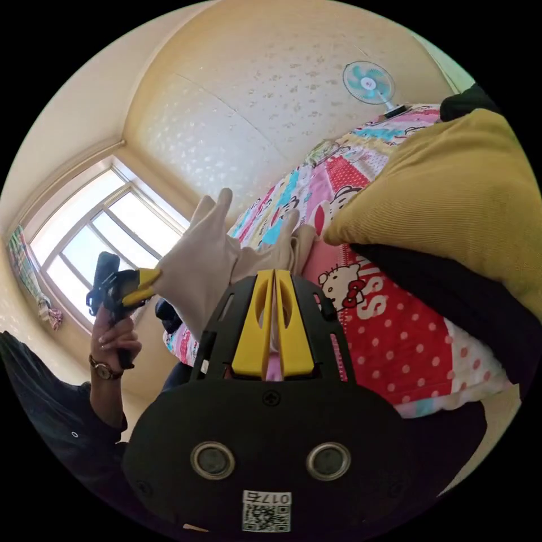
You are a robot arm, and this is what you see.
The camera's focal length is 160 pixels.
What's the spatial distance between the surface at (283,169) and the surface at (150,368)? 225.4 cm
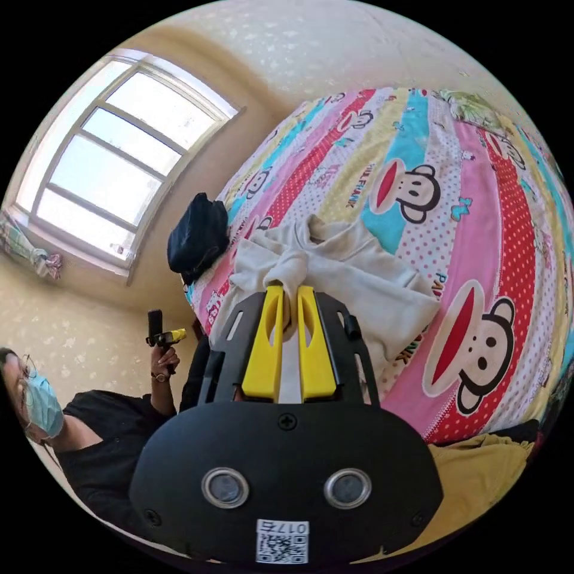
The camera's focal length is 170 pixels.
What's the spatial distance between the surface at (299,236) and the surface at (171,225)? 123.6 cm
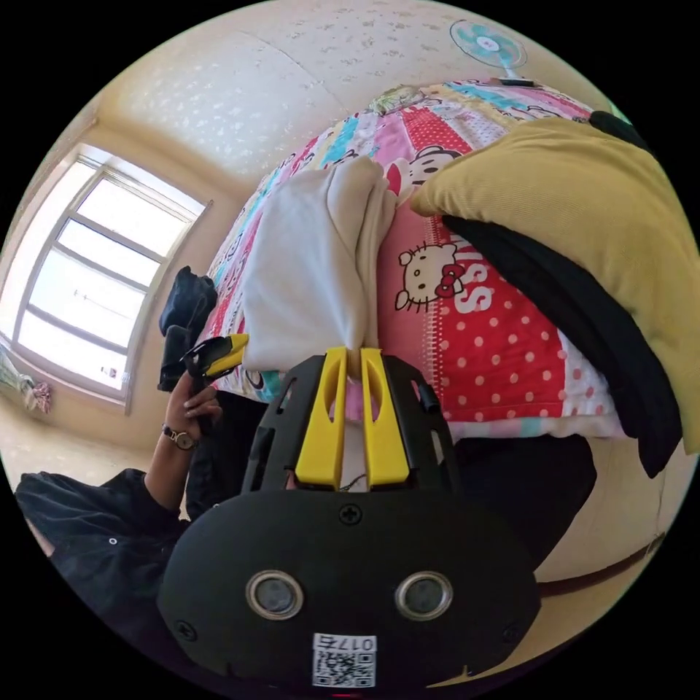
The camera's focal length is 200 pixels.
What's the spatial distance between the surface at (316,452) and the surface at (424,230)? 24.3 cm
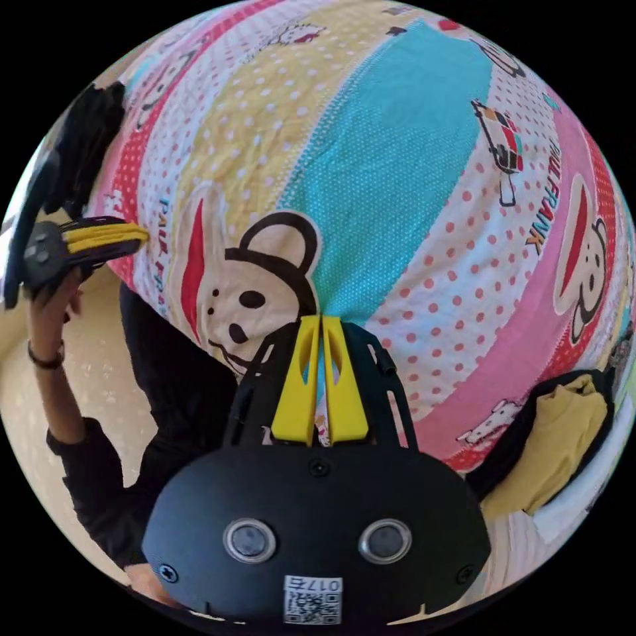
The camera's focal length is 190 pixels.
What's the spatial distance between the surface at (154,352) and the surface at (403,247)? 40.7 cm
